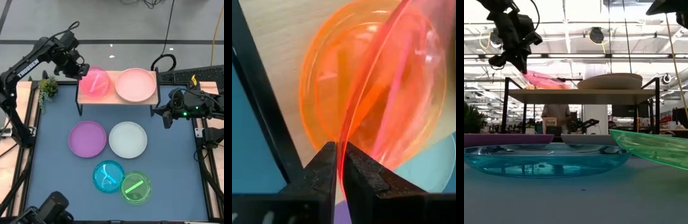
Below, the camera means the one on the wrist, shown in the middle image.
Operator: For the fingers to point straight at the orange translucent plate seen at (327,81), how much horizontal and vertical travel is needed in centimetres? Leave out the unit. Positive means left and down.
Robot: [0.6, -2.5]
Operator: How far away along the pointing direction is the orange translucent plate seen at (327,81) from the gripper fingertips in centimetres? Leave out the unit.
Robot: 6.5
